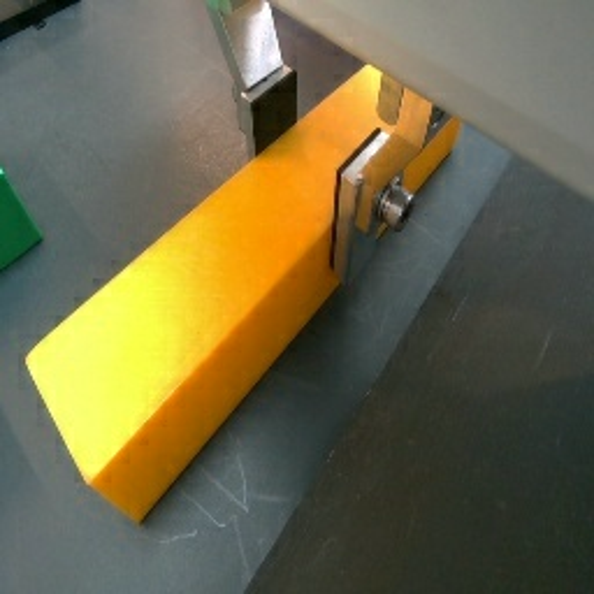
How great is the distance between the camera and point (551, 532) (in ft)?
0.226

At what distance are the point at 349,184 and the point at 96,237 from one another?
0.396 ft

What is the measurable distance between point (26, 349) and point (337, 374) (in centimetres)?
12.1

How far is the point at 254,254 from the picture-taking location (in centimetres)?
11.2

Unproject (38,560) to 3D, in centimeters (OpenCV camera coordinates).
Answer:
(-7.8, 6.1, 11.1)

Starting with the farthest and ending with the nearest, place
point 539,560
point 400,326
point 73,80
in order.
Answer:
point 73,80 > point 400,326 > point 539,560

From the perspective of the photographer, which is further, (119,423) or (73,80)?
(73,80)

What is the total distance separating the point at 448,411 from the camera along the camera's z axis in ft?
0.332

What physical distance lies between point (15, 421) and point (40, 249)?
0.194 feet

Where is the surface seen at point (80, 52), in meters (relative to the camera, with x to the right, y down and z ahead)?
(-0.130, -0.113, 0.221)

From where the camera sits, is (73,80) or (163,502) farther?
(73,80)

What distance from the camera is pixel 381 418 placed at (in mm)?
115

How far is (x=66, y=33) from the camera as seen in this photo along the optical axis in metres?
0.228

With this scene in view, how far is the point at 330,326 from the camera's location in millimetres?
149

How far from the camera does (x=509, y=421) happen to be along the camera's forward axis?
0.290ft

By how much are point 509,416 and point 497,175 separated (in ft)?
0.447

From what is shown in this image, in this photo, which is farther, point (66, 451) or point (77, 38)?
point (77, 38)

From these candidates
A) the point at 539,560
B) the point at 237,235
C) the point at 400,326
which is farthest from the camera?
the point at 400,326

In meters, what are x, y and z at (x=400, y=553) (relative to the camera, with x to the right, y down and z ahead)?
(0.025, 0.045, 0.083)

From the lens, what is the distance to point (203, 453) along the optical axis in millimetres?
126

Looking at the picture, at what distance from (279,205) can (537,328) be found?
8.2 centimetres

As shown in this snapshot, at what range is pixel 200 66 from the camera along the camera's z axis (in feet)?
0.721

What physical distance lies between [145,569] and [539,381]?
0.392 ft
